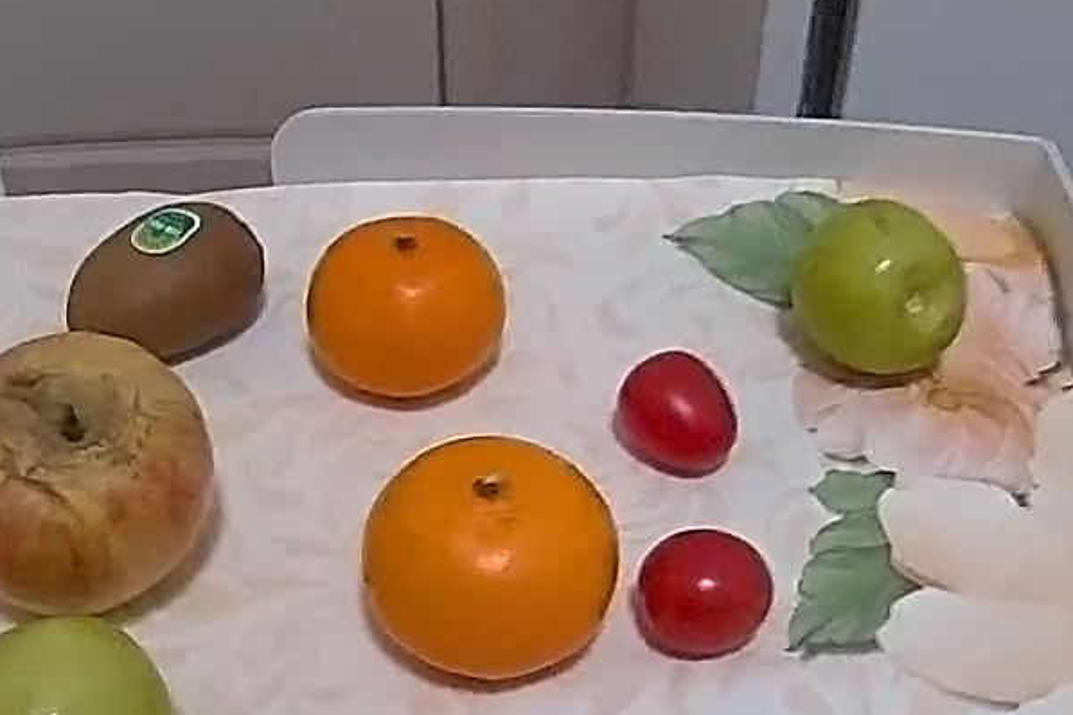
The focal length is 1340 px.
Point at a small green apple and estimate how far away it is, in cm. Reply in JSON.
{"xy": [876, 284], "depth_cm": 37.4}
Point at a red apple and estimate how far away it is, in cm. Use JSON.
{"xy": [676, 421], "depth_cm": 36.4}
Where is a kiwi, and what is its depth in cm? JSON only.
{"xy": [177, 284], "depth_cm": 38.5}
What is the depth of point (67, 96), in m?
1.369
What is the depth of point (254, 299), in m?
0.404
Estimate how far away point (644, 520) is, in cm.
36.3
